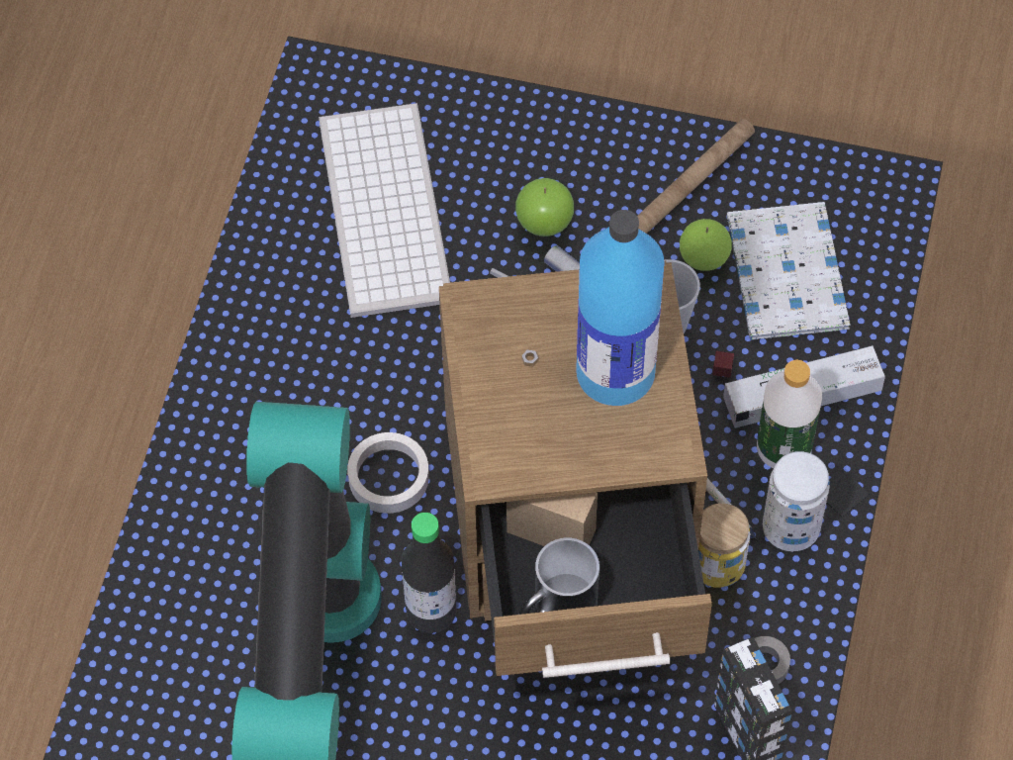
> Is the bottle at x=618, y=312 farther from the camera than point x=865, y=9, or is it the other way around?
point x=865, y=9
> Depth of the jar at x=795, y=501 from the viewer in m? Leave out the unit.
3.20
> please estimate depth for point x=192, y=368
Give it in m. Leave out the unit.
3.45
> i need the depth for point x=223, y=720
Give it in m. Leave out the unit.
3.22
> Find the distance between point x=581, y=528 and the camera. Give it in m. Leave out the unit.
3.07
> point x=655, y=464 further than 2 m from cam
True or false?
true
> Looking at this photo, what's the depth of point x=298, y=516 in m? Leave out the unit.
2.78
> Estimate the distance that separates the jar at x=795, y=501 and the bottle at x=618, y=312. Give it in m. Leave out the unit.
0.44
